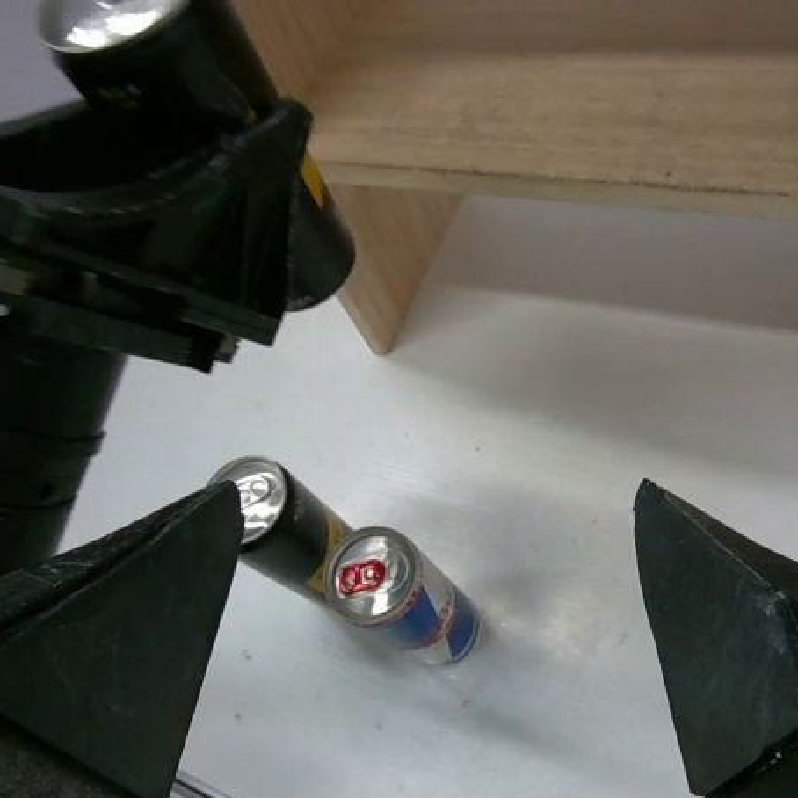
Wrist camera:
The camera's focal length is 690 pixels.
Input: Is the width of the blue-silver can at (384, 587) above 3 inches? Return JSON.
Output: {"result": false}
Input: How far is the blue-silver can at (384, 587) located from the black can at (290, 535) in inches? Return JSON.
Output: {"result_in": 2.7}
Input: Please tell me the depth of the black can at (290, 535) as seen from the camera. In inches, please. Return JSON.
Output: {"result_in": 15.1}
